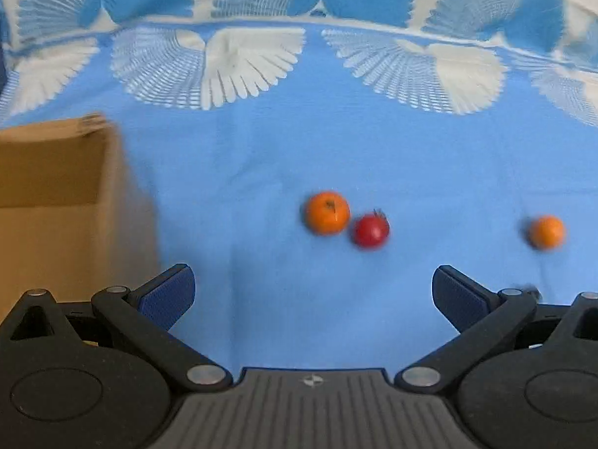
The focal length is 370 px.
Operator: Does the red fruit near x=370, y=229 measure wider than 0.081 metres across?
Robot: No.
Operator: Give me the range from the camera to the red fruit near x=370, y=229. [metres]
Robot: 0.308
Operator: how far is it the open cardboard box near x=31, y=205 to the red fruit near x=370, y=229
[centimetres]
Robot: 31.1
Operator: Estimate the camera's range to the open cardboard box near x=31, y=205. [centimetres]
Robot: 26.1
